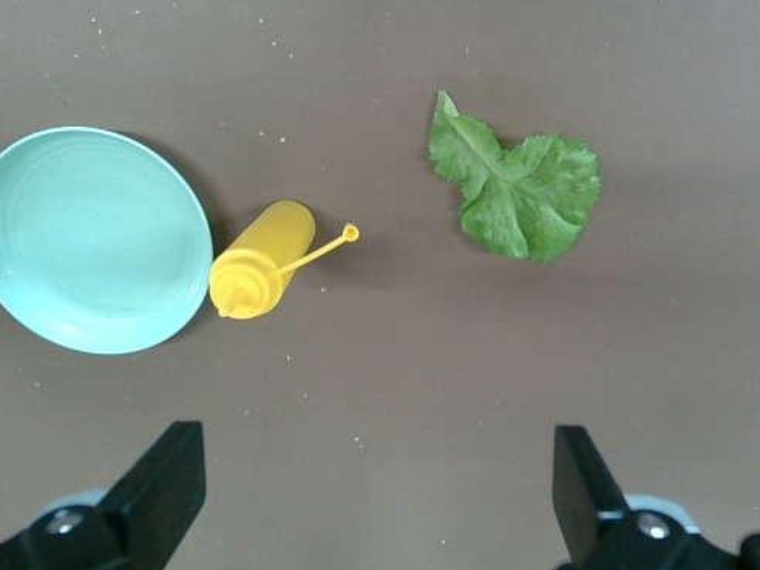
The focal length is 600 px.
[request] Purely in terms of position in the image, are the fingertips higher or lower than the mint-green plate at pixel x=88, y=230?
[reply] lower
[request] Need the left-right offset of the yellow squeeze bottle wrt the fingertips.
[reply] 94mm to the left
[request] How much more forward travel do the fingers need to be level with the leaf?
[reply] 350mm
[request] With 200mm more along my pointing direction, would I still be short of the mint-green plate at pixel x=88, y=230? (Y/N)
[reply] Y
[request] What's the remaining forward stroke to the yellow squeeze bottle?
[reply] 213mm
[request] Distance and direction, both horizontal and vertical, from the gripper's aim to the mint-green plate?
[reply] 275mm to the left, 11mm up
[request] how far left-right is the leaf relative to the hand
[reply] 106mm to the right
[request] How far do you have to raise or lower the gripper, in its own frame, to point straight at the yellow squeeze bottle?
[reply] 4mm up
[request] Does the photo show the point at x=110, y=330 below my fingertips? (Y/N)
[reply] N
